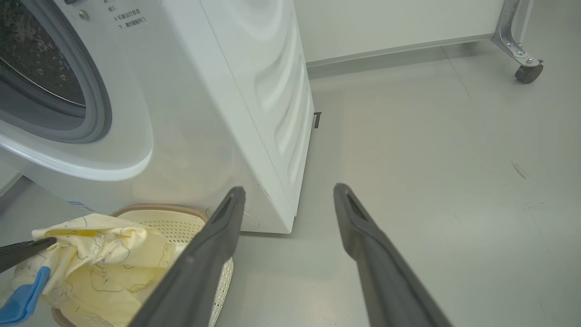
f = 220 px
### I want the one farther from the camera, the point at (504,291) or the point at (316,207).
the point at (316,207)

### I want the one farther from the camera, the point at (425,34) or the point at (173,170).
the point at (425,34)

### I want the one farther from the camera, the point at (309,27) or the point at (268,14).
the point at (309,27)

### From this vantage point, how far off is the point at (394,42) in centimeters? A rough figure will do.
approx. 69 cm

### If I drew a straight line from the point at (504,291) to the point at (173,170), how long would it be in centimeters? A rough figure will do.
approx. 55 cm

